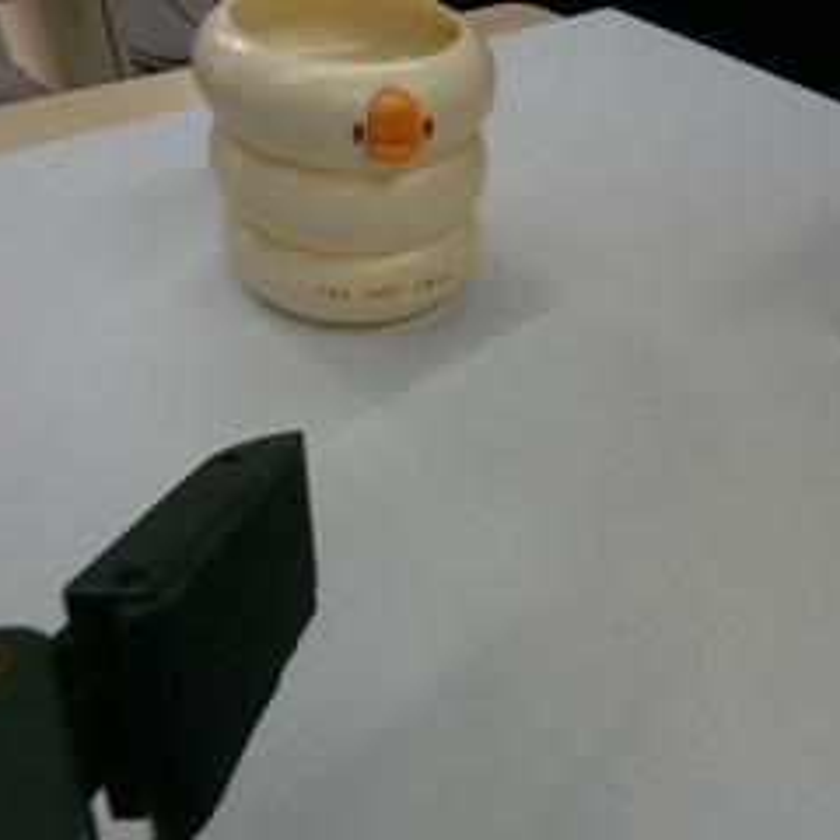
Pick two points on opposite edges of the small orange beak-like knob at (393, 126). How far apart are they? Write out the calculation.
Physical size: about 2.1 cm
Endpoints: (393, 89), (393, 159)
Size in the image = 159 - 89 = 70 px
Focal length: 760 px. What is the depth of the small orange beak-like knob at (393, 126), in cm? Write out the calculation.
Depth = focal length * physical size / size in the image = 760 * 2.1 / 70 = 22.8 cm
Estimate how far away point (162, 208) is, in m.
0.344
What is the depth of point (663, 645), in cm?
21.9
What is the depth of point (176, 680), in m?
0.065
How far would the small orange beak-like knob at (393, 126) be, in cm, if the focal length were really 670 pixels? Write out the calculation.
Depth = focal length * physical size / size in the image = 670 * 2.1 / 70 = 20.1 cm
